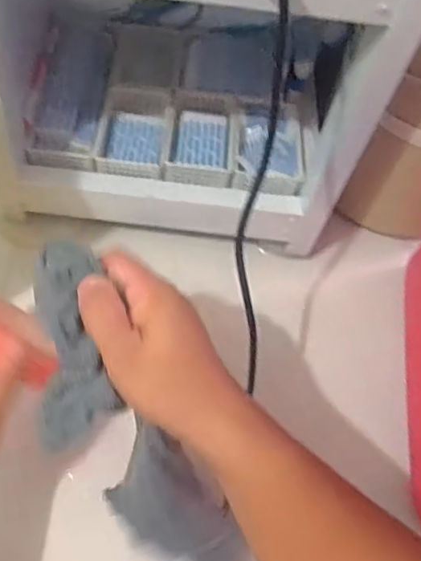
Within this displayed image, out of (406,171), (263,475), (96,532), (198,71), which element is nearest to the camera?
(263,475)

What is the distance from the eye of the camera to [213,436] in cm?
33.7

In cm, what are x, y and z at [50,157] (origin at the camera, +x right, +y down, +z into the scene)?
(-17.5, -13.4, 59.7)

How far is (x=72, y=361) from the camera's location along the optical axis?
1.125 feet

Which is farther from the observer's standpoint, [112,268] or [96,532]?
[96,532]

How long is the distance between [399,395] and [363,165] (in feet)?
0.806

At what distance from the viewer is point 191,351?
338 mm

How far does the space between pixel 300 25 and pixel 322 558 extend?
54.0 centimetres

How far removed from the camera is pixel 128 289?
14.01 inches

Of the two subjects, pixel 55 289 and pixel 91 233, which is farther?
pixel 91 233

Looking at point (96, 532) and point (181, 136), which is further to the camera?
point (181, 136)

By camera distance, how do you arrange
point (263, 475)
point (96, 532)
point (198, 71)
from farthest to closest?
point (198, 71)
point (96, 532)
point (263, 475)

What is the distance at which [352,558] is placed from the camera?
336mm

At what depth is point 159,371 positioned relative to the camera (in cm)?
33.0

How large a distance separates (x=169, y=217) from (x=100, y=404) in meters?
0.307

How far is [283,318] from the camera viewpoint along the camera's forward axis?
0.643m

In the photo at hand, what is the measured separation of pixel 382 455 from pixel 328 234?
256 millimetres

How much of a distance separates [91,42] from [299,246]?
1.168 feet

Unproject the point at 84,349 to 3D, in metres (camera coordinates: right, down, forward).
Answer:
(-0.077, 0.042, 0.343)

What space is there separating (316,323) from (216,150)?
22.2 cm

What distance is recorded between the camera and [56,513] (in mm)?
515

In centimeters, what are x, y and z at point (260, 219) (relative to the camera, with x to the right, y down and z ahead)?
(5.4, -6.8, 63.2)

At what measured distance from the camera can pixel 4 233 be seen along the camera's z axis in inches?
25.36
